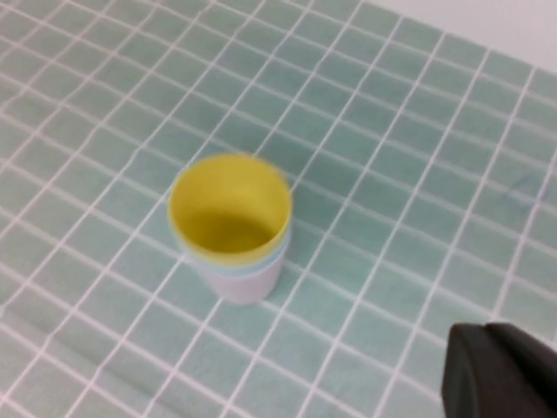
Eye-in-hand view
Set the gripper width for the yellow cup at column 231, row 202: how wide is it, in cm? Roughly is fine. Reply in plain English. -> Measured across, the yellow cup at column 231, row 202 comes to 8 centimeters.
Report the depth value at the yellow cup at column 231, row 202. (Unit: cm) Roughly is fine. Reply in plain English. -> The camera sees the yellow cup at column 231, row 202 at a depth of 38 centimeters.
